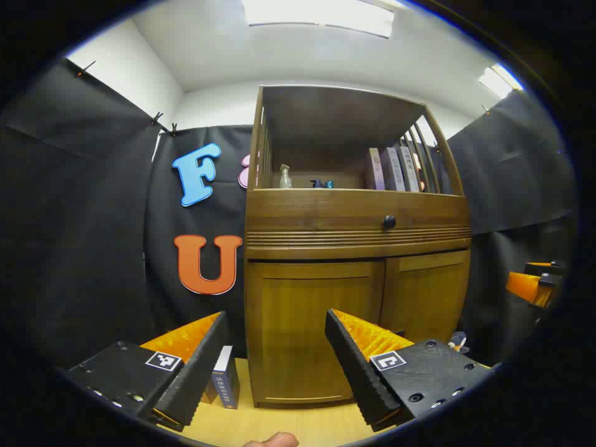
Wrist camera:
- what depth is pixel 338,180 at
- about 0.796 m
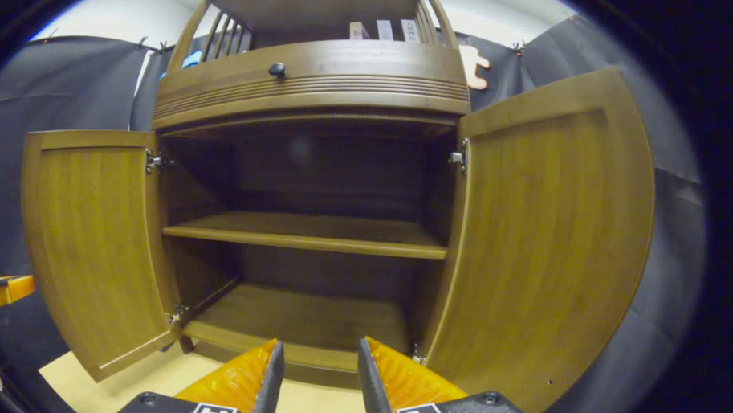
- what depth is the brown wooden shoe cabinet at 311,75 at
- about 0.324 m
